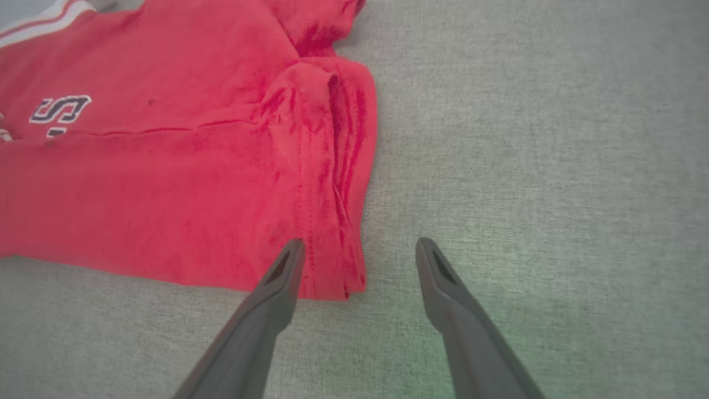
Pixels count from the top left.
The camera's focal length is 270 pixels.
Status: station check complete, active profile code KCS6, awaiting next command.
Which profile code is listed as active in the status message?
The active profile code is KCS6.
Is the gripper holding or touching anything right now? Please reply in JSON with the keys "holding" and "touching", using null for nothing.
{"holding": null, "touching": null}
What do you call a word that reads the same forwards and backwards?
It is called a palindrome.
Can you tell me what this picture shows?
A red garment with dark, white-edged lettering lies folded on a grey fabric-like surface, with two dark gripper fingers reaching in from the bottom.
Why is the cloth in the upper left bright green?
The cloth in the upper left is actually red, not green.
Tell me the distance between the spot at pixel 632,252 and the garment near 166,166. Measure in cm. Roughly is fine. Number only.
24
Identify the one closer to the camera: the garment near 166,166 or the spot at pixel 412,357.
spot at pixel 412,357
